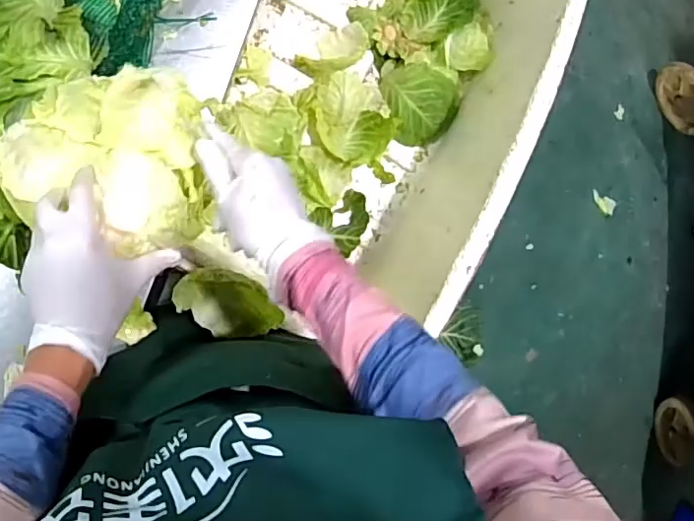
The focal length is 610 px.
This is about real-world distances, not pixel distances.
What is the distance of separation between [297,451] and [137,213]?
0.858 ft

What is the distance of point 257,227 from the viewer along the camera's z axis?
1.486ft

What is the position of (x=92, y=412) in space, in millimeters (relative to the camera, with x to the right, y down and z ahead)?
(-183, 116, 411)

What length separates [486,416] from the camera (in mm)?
371

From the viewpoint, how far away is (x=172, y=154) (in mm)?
494

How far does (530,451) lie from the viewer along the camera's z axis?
1.147 feet

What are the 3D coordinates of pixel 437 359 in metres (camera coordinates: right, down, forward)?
(0.063, 0.064, 0.399)

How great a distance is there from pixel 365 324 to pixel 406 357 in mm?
37

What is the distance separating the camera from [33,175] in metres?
0.474

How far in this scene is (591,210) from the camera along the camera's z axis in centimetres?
152.7

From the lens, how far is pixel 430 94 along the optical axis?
0.966 meters

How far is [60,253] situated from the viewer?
39.8cm

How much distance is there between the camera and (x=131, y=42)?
0.506 meters

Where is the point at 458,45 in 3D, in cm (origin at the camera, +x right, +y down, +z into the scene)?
(20.8, -35.2, 97.8)
